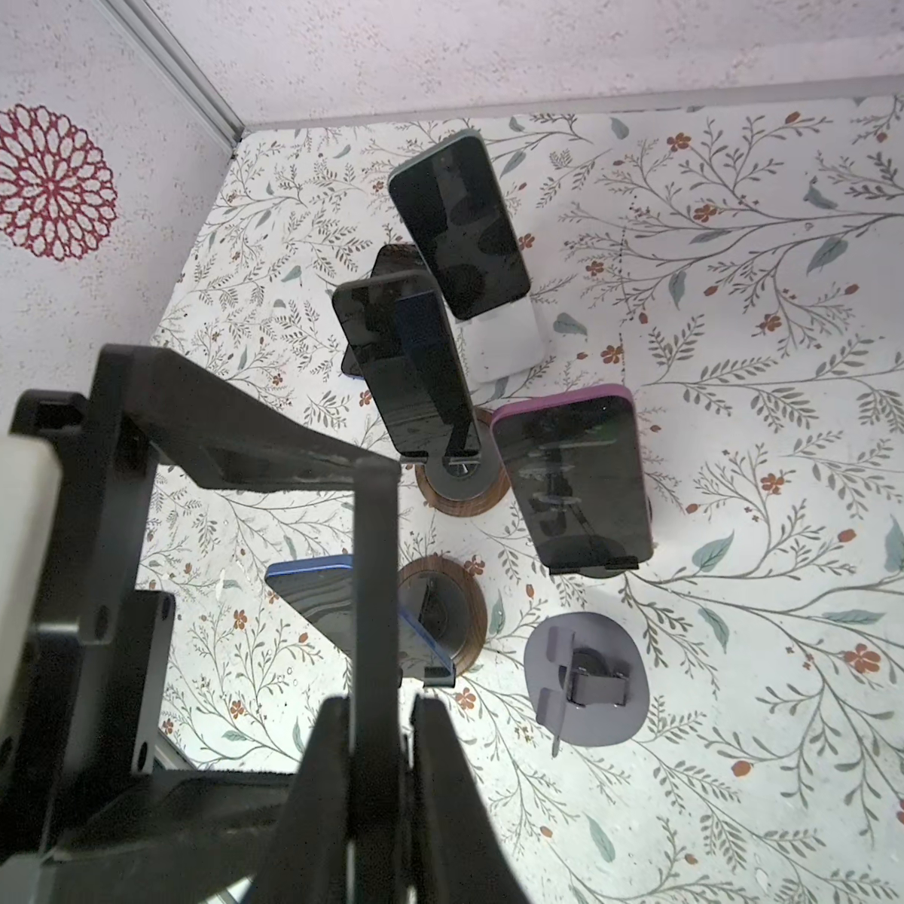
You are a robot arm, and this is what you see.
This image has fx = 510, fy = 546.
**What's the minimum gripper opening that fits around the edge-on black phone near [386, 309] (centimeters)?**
6.7 centimeters wide.

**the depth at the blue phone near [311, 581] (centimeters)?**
Roughly 29.4 centimeters.

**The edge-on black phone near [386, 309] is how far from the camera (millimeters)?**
311 millimeters from the camera.

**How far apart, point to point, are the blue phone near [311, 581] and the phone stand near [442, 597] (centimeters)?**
The distance is about 15.9 centimeters.

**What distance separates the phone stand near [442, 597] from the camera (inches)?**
Somewhere near 16.4 inches.

